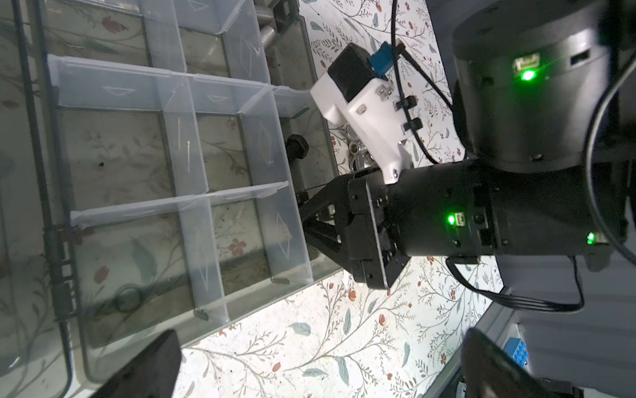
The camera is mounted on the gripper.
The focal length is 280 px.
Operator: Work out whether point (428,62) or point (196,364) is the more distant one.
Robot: point (428,62)
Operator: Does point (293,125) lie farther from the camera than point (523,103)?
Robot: yes
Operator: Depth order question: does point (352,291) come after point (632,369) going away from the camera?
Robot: no
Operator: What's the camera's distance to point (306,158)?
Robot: approx. 29.3 centimeters
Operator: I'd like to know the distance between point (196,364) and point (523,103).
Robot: approx. 24.4 centimeters
